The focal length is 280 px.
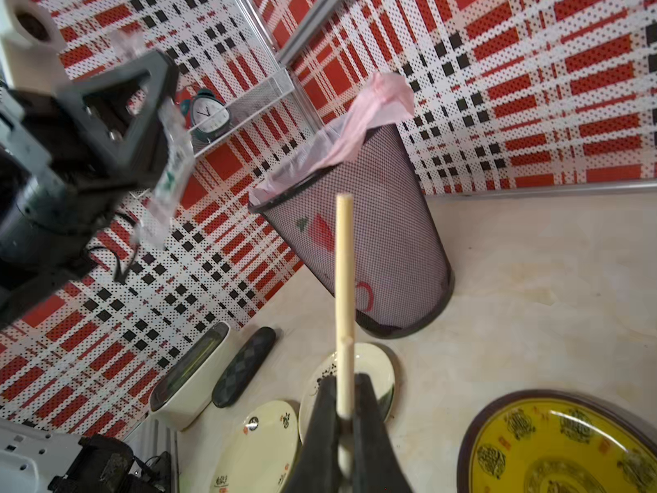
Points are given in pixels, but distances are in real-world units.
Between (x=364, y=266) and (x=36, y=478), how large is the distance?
0.465 metres

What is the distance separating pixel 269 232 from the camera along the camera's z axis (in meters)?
0.827

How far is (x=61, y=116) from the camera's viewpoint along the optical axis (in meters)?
0.206

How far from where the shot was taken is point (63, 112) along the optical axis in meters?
0.208

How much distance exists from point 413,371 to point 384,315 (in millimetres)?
79

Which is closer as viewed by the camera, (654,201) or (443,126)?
(654,201)

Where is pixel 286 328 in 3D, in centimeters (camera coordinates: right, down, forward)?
(-9.1, 17.0, 62.7)

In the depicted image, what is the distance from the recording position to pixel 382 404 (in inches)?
13.72

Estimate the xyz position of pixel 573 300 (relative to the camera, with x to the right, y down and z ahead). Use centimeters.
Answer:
(28.7, 5.9, 30.8)

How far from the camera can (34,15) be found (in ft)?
0.716

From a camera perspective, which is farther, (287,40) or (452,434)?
(287,40)

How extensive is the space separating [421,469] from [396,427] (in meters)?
0.049

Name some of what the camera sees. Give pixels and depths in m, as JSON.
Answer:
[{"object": "chopsticks", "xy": [344, 276], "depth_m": 0.081}, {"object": "white tray", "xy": [189, 376], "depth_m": 0.565}]

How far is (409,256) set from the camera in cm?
36.3

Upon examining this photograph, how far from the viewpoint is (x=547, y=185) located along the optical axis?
49.8cm

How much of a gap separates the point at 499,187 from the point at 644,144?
0.733ft

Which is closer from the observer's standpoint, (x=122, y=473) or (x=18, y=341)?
(x=122, y=473)

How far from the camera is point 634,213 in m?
0.339
